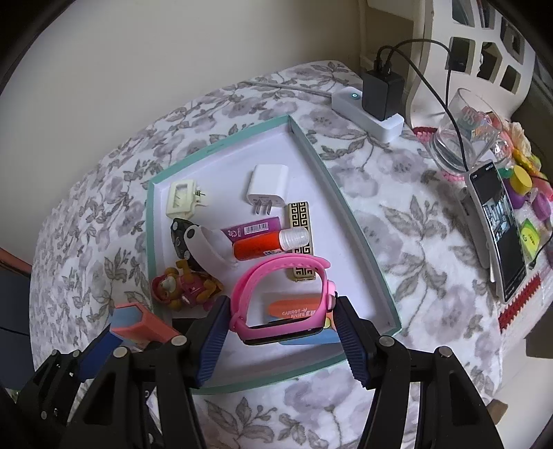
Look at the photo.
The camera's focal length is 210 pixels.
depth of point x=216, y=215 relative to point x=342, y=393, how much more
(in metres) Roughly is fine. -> Estimated 0.09m.
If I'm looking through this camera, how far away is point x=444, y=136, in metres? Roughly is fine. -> Around 0.22m.
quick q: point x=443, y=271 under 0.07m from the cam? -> No
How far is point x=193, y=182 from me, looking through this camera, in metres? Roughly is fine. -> The depth is 0.26m.
